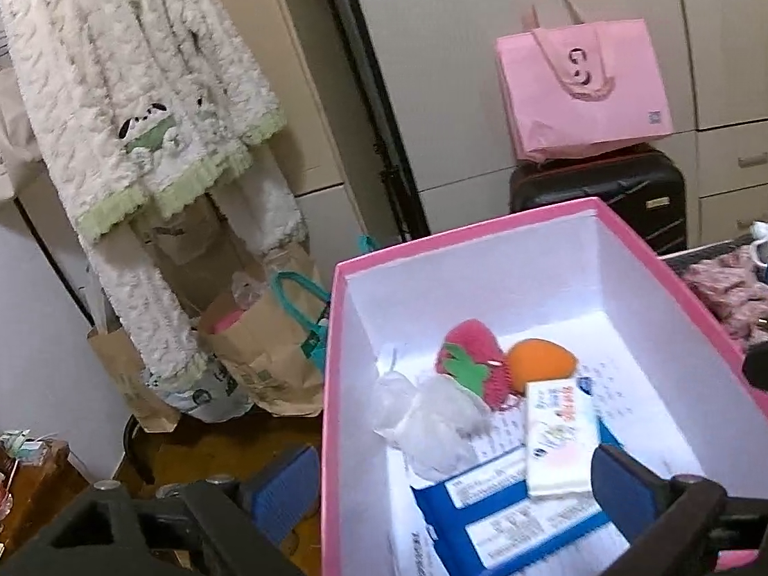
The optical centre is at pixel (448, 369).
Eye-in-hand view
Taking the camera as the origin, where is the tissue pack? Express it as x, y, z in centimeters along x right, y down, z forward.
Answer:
[6.6, 6.4, 29.2]
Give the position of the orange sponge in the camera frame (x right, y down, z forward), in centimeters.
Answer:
[6.4, 2.1, 35.9]
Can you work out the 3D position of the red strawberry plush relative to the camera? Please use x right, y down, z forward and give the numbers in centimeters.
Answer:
[1.8, 1.9, 35.9]
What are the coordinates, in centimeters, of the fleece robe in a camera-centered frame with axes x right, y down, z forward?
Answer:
[-51.3, -32.8, 69.8]
